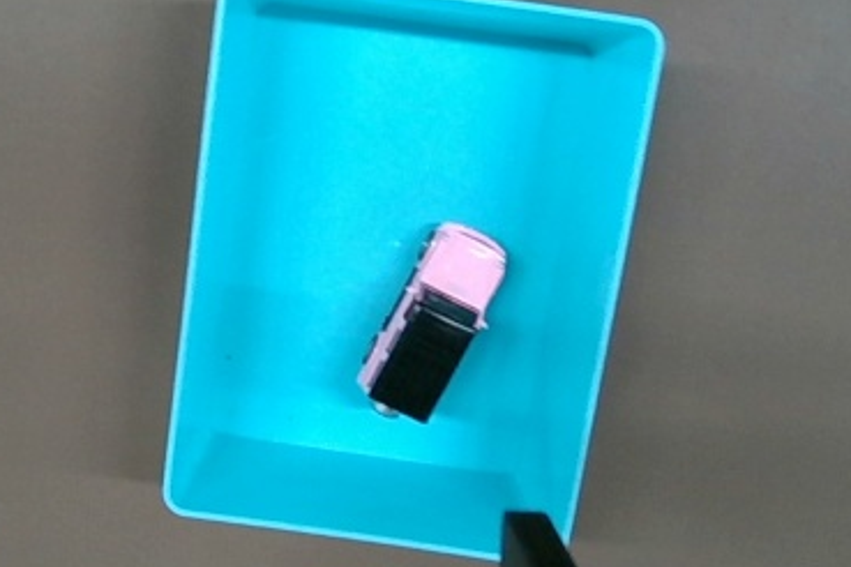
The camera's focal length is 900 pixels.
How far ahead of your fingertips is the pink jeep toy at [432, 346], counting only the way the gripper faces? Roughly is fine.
approximately 39 centimetres

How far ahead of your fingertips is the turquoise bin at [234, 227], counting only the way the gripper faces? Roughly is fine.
approximately 44 centimetres

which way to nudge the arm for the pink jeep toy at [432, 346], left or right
right

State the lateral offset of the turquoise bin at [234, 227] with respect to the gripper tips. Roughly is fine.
left 3 centimetres

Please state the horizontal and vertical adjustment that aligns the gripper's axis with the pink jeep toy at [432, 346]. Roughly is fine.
right 9 centimetres; down 7 centimetres

